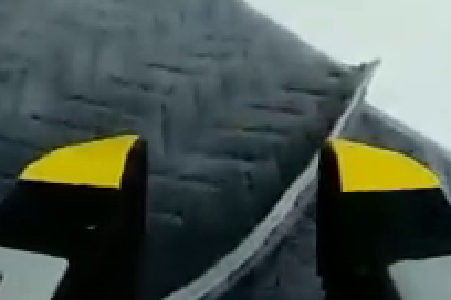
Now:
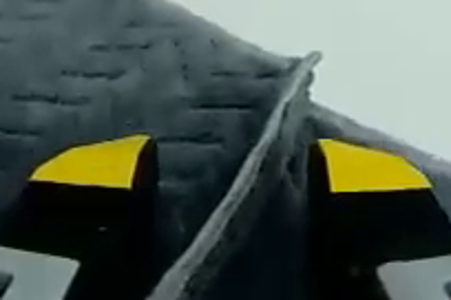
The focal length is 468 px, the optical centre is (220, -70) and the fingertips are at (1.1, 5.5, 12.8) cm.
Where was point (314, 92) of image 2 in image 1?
[368, 94]
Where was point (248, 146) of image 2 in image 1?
[329, 126]
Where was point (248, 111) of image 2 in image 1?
[325, 98]
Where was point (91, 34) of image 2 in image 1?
[200, 26]
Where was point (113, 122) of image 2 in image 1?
[224, 93]
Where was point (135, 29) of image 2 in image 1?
[236, 27]
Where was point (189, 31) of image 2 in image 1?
[275, 34]
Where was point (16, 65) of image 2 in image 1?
[141, 40]
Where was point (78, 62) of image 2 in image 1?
[192, 45]
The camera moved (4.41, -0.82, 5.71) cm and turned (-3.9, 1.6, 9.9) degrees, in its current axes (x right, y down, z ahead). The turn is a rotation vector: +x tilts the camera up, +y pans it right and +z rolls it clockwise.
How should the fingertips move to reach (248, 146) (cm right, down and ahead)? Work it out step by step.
Match in image 1: (329, 126)
Lens distortion: too large to triangulate
Depth ≈ 14.2 cm
Right of the camera ≈ 0.9 cm
Down from the camera ≈ 7.1 cm
From the fingertips = (right, down, depth) - fingertips = (0.9, 7.1, 14.2) - (1.1, 5.5, 12.8) = (-0.2, 1.6, 1.4) cm
Is that point where the fingertips would close? maybe
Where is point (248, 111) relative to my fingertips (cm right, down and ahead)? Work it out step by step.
Match in image 1: (325, 98)
Lens distortion: too large to triangulate
Depth ≈ 15.5 cm
Right of the camera ≈ 1.0 cm
Down from the camera ≈ 6.4 cm
From the fingertips = (right, down, depth) - fingertips = (1.0, 6.4, 15.5) - (1.1, 5.5, 12.8) = (-0.1, 0.9, 2.7) cm
Is that point where the fingertips would close? no
